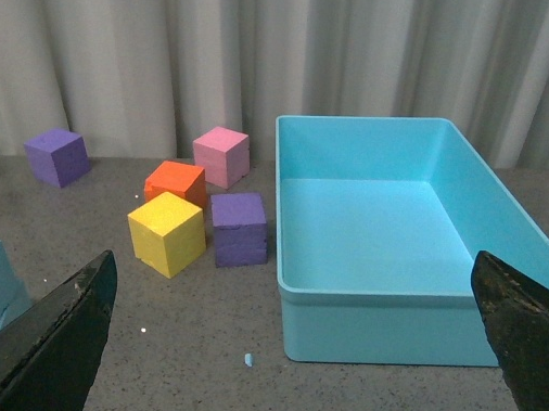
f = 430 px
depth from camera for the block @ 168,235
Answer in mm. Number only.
448
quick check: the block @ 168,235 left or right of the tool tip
left
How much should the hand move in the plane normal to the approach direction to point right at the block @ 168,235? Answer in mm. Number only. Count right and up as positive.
(-93, -217)
